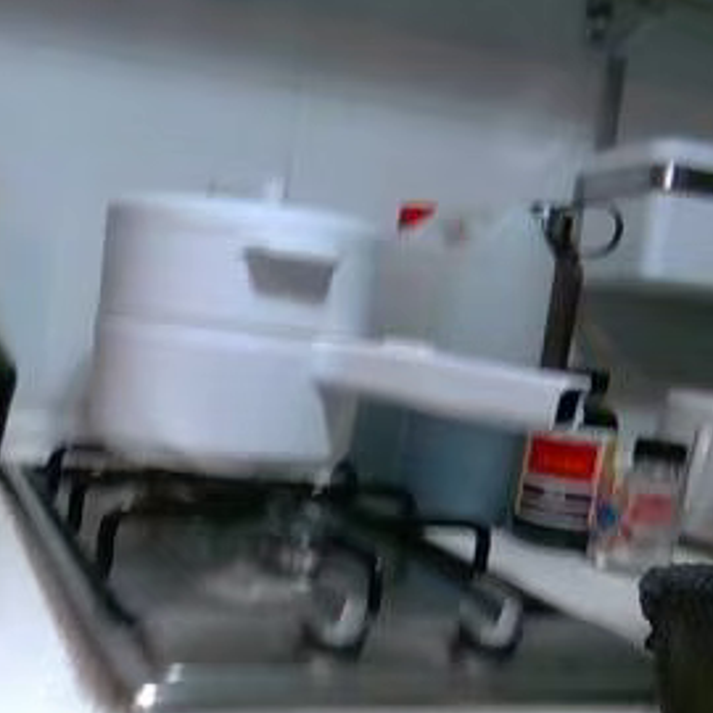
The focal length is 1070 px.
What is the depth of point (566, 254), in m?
0.837
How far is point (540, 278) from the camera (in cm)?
82.4
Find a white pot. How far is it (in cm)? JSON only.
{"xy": [233, 349], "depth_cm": 67.0}
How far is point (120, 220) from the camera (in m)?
0.733
